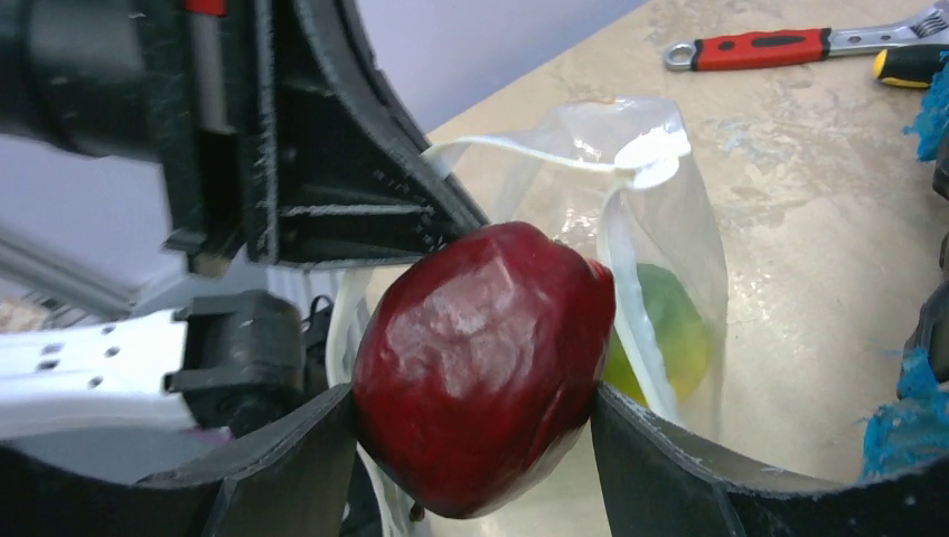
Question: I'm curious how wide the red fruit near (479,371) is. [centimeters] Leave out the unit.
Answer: 6.5

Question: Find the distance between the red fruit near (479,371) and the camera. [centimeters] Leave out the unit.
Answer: 12.1

